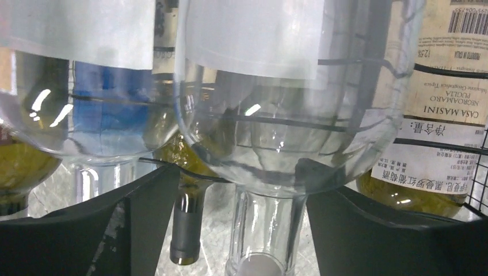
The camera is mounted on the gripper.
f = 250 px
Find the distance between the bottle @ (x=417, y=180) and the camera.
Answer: About 16.2 cm.
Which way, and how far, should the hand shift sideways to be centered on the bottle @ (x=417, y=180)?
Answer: 11.7 cm to the right.
